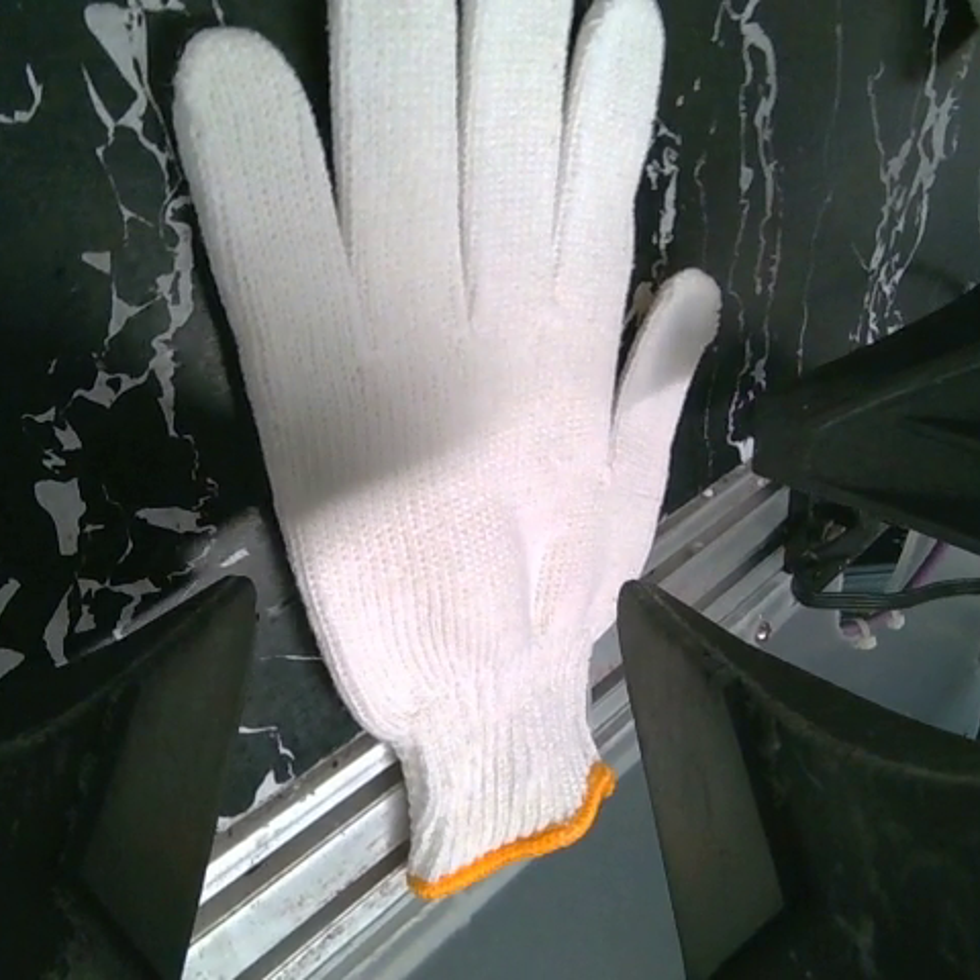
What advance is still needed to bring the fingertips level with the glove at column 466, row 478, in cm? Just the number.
4

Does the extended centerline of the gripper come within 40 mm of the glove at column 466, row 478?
yes

